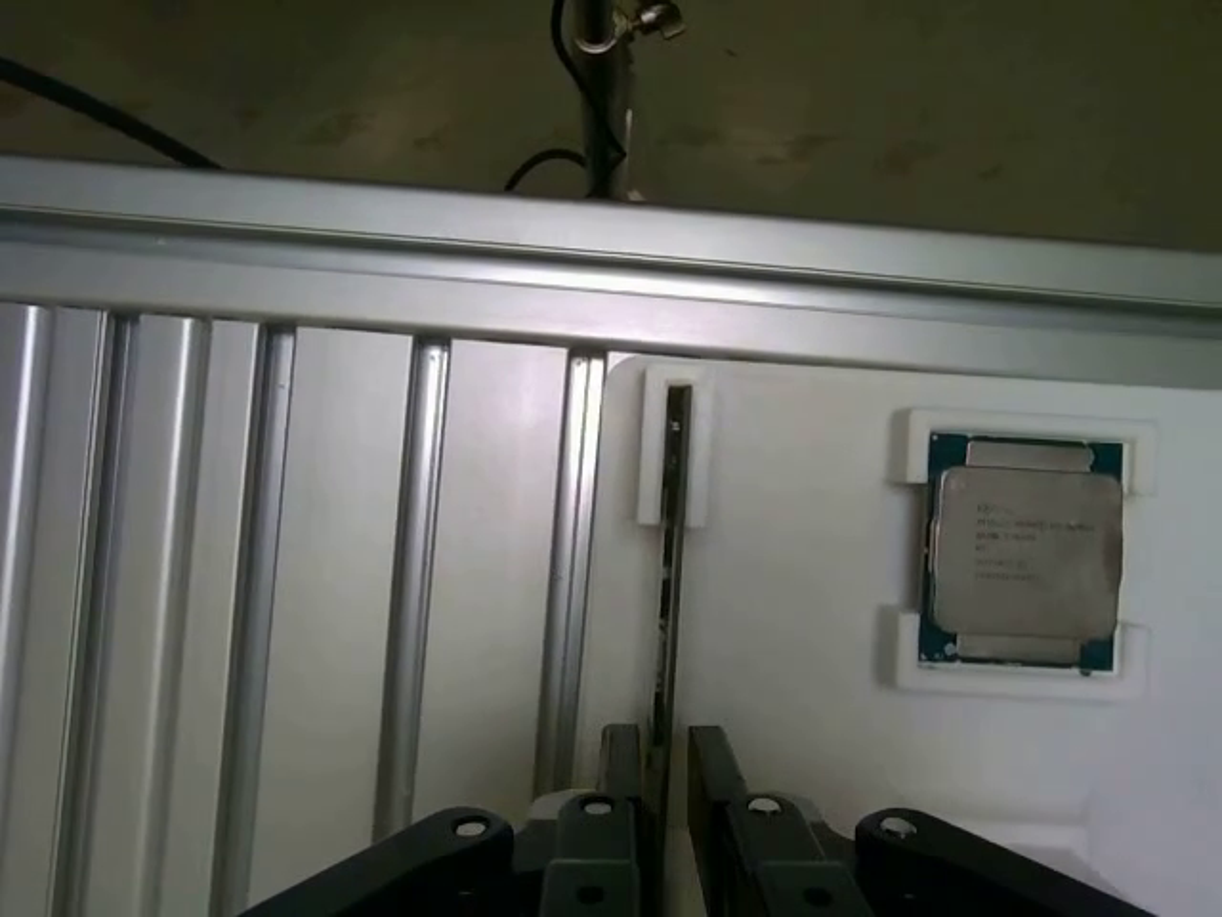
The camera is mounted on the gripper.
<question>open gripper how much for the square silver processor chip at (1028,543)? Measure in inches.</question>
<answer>Around 1.6 in, I'd say.</answer>
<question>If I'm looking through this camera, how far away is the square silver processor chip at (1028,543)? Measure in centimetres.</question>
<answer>16.5 cm from the camera.</answer>
